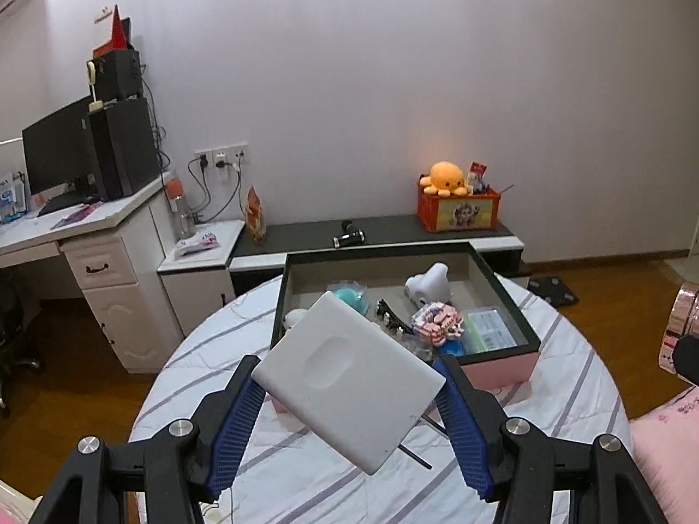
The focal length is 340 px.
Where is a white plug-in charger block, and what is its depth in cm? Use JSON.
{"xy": [336, 371], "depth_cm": 10.1}
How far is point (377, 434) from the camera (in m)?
0.092
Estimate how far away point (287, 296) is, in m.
0.456
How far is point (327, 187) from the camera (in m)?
1.466
